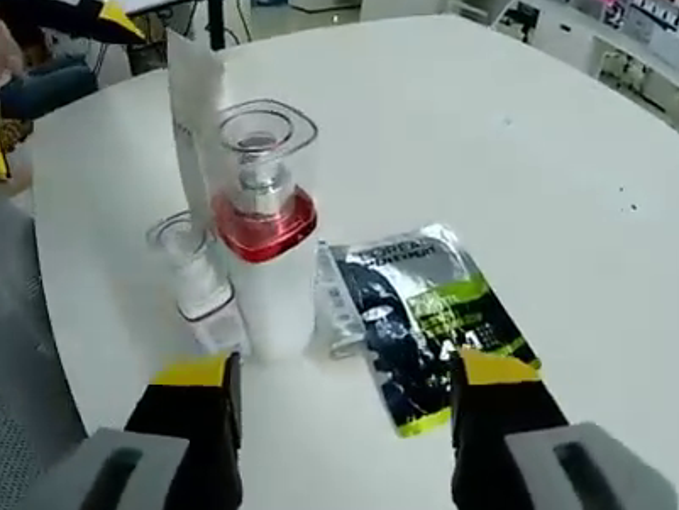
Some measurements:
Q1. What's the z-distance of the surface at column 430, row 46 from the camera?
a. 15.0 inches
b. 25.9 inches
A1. b.

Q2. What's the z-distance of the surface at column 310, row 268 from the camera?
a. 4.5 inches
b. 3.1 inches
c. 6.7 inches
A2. c.

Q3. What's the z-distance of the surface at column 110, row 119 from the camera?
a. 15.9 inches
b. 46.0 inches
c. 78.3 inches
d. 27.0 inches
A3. a.

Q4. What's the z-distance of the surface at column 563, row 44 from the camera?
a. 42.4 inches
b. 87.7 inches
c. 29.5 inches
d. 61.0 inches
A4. d.

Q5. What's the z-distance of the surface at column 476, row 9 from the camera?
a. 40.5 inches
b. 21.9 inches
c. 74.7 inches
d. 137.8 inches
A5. c.

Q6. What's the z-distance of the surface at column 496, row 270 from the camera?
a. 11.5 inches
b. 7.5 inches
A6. a.

